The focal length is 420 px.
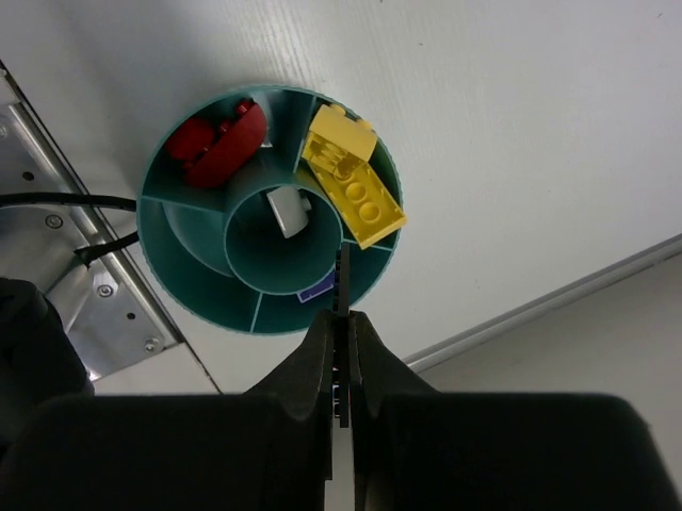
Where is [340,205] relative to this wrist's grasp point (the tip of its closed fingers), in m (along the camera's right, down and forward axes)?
(-0.002, -0.054, 0.103)

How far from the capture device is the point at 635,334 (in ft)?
1.515

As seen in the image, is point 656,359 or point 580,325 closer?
point 656,359

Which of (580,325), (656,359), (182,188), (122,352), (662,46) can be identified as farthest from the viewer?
(580,325)

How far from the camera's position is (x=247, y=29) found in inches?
10.74

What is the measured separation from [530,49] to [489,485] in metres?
0.376

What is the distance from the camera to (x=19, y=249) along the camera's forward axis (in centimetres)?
25.0

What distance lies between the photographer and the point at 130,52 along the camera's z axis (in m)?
0.261

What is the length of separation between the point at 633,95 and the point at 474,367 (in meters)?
0.315

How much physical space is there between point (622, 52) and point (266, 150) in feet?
1.035

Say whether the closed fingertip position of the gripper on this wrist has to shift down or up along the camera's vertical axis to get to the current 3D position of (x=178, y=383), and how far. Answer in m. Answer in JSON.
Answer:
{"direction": "down", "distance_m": 0.087}

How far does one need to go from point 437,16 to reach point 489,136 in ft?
0.341

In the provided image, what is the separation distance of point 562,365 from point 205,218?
1.318 feet

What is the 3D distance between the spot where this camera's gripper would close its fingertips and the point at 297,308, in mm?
138

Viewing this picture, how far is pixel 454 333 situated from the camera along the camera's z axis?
43.8cm

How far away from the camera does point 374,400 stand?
0.073m

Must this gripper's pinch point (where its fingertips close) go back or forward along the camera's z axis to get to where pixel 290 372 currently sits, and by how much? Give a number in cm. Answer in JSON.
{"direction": "back", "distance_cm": 5.8}

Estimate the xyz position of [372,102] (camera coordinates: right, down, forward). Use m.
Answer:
(0.018, -0.119, 0.314)

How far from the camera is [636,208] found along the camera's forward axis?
1.416ft

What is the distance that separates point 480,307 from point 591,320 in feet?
0.551

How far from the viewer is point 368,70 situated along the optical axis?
30.4 cm

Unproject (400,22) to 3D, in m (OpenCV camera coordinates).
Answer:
(0.037, -0.169, 0.296)

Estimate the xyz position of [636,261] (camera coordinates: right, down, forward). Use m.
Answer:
(0.334, 0.000, 0.482)

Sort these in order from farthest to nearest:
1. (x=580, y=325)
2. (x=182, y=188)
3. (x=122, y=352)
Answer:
1. (x=580, y=325)
2. (x=122, y=352)
3. (x=182, y=188)

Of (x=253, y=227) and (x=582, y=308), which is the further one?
(x=582, y=308)

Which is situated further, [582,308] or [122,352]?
[582,308]

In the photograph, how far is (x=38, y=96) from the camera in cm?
25.9
